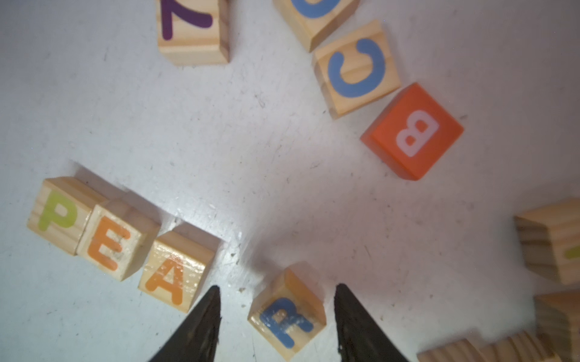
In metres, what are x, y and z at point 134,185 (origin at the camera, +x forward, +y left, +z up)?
(0.118, 0.085, -0.002)

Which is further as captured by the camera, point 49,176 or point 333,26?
point 49,176

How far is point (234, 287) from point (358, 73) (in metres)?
0.13

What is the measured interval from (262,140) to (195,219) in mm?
58

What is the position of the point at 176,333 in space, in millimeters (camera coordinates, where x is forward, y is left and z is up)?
(67, 34, -47)

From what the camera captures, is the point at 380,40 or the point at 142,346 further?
the point at 142,346

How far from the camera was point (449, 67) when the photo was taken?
0.338 ft

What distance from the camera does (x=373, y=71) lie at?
92 mm

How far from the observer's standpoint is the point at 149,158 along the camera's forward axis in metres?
0.12

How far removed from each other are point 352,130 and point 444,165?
0.05 m

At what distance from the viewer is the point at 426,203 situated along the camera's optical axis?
109 mm

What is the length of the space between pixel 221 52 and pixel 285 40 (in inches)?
1.31

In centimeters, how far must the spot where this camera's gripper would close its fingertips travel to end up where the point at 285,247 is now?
2.6

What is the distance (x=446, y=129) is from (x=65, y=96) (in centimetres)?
20.0

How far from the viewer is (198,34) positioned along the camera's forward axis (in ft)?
0.31

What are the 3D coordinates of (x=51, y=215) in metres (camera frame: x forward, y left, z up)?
(0.107, 0.121, -0.017)

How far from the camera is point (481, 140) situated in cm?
10.5

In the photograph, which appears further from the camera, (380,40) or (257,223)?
(257,223)

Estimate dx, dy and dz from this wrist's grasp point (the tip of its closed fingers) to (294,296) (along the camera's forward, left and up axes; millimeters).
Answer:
(7, -6, -3)

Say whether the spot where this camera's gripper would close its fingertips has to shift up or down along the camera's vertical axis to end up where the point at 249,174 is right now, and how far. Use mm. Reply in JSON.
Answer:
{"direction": "up", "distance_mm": 54}

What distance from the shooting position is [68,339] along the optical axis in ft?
0.43

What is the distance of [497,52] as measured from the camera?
0.10 m

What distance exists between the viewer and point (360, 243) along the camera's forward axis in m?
0.11

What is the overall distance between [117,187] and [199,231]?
0.175ft

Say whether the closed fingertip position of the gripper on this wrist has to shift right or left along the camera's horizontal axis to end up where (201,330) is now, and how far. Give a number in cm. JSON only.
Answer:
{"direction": "left", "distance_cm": 2.9}
